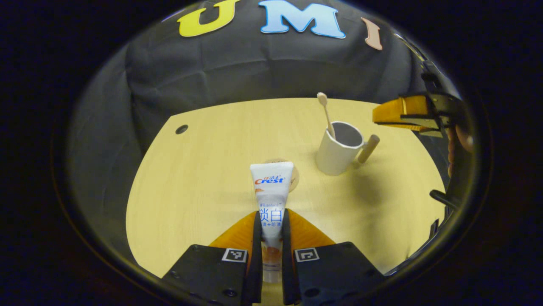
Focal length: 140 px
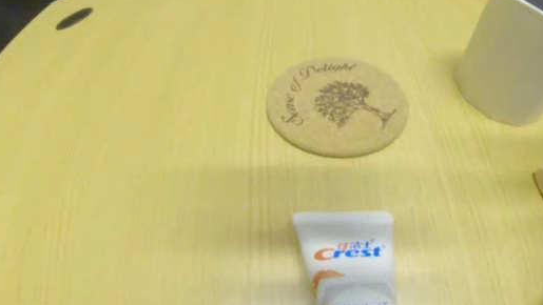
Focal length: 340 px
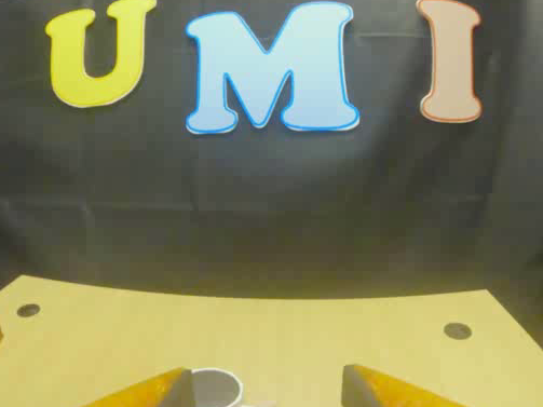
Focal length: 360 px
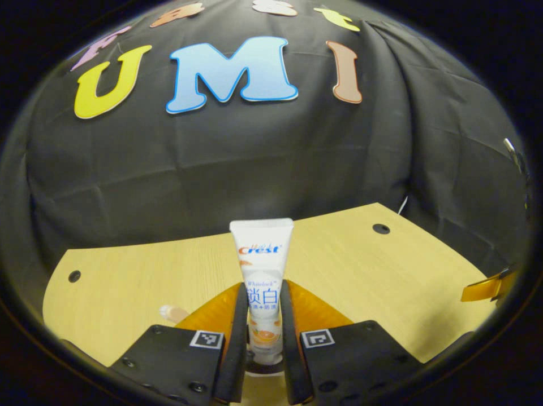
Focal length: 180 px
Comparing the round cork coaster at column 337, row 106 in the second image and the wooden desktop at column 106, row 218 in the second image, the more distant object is the round cork coaster.
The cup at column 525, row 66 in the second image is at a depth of 15.5 cm.
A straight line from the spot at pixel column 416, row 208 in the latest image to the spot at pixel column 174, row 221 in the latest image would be 110.1 cm long.
